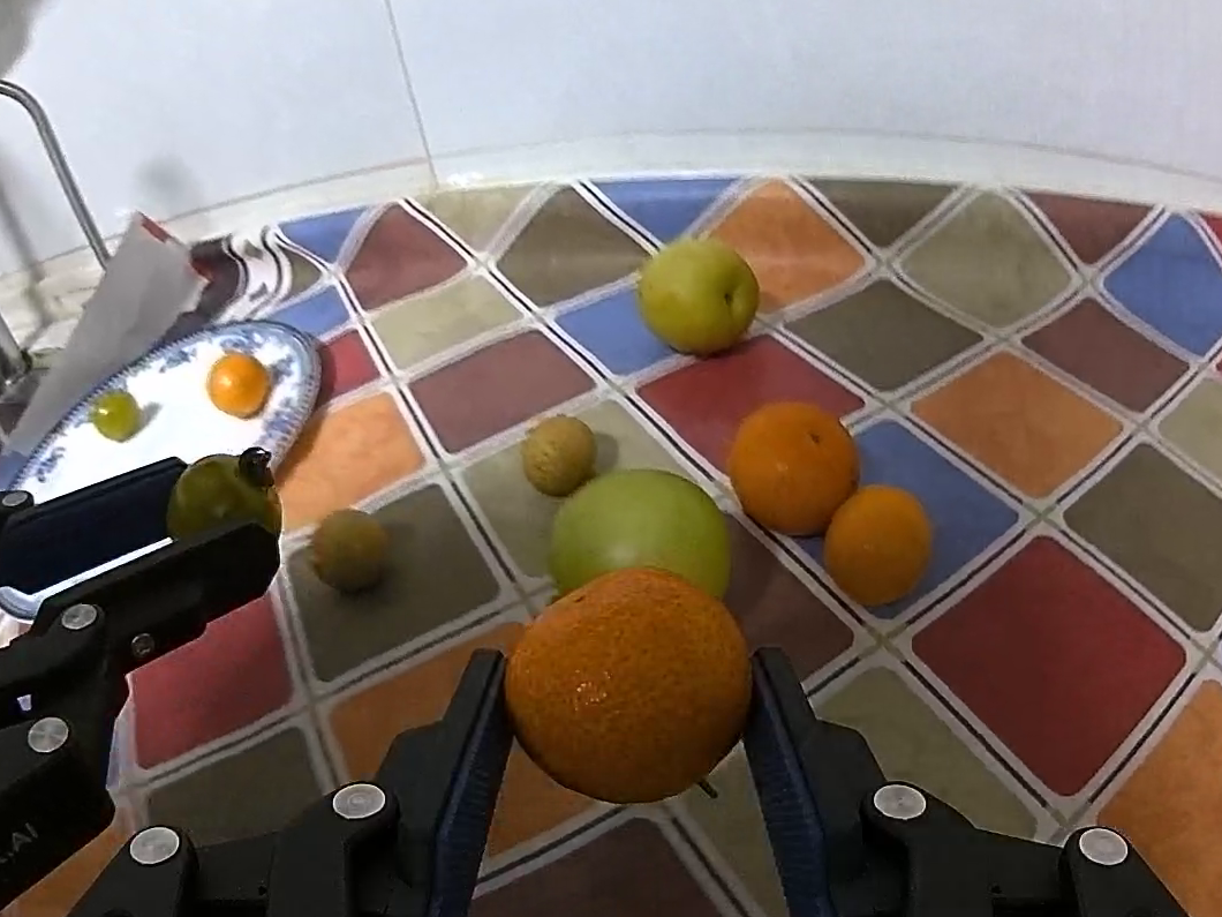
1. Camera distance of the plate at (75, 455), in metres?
It's about 0.320 metres away.
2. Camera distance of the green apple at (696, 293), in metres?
It's about 0.270 metres away.
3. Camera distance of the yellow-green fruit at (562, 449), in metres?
It's about 0.237 metres away.
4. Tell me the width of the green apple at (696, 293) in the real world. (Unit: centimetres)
Maybe 4.8 centimetres.
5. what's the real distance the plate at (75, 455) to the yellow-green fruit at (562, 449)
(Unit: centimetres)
About 30.6 centimetres apart.
